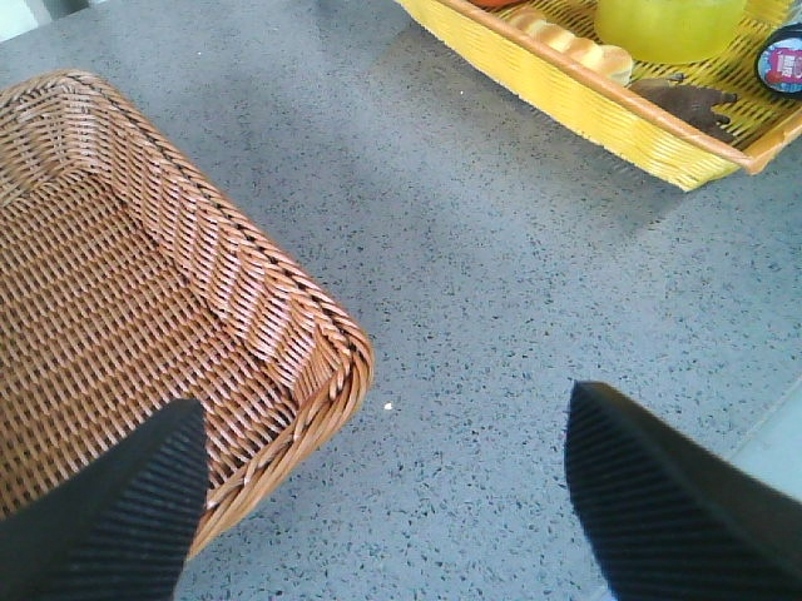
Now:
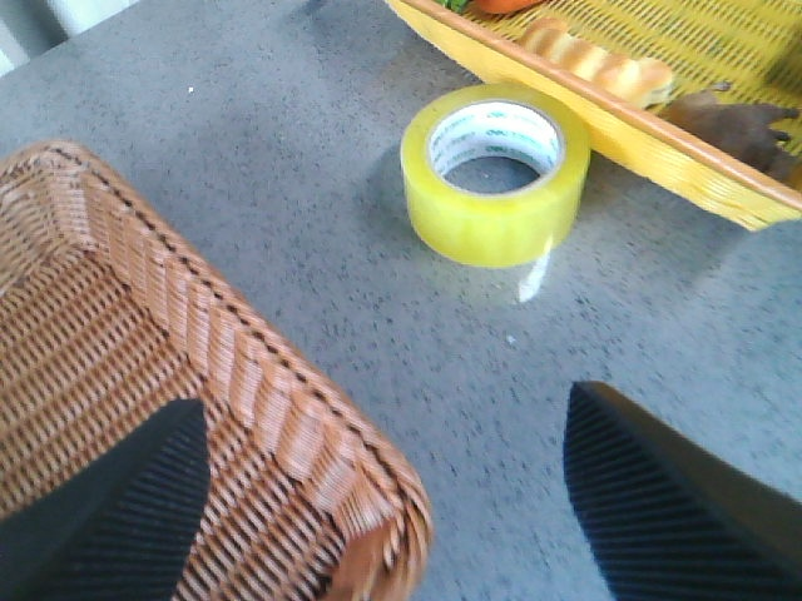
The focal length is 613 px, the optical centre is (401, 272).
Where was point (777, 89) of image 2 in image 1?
[726, 85]
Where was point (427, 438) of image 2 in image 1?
[384, 343]
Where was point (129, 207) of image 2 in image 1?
[134, 124]
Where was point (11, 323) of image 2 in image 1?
[15, 226]
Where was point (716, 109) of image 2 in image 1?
[668, 89]
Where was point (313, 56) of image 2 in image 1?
[315, 34]
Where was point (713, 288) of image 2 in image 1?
[651, 238]
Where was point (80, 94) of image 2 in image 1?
[99, 50]
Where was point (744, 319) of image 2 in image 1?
[676, 264]
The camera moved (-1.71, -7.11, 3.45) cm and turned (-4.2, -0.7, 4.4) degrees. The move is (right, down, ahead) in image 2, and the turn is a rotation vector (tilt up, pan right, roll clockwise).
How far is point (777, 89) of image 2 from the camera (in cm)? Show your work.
In image 1: (726, 85)
Lens distortion: small
With the camera's turn undone = (726, 85) rotated by (4.2, 0.7, -4.4) degrees = (727, 7)
Parallax in y = 7 - 89 = -82 px
Pixels from centre = 7 - 272 = -265 px
Depth = (focal length * move down - pixels from centre * move ahead) / parallax = (613 * (-7.11) - (-265) * 3.45) / (-82) = (-4358.43 - (-914.25)) / (-82) = -3444.18 / (-82) = 42.0 cm
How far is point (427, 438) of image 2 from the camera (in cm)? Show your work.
In image 1: (384, 343)
Lens distortion: small
With the camera's turn undone = (384, 343) rotated by (4.2, 0.7, -4.4) degrees = (395, 299)
Parallax in y = 299 - 438 = -139 px
Pixels from centre = 299 - 272 = 27 px
Depth = (focal length * move down - pixels from centre * move ahead) / parallax = (613 * (-7.11) - 27 * 3.45) / (-139) = (-4358.43 - 93.15) / (-139) = -4451.58 / (-139) = 32.0 cm
